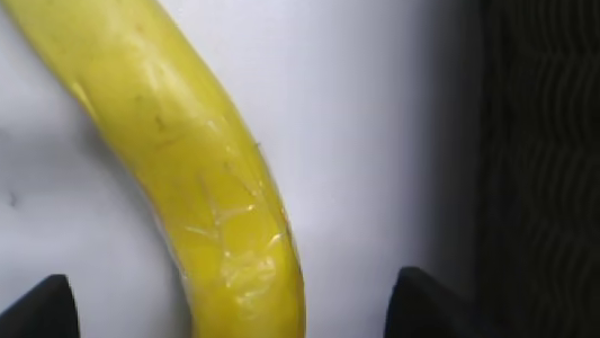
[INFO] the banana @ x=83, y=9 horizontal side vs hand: Left.
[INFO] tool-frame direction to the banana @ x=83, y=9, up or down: Up.
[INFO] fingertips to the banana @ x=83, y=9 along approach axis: 2 cm.
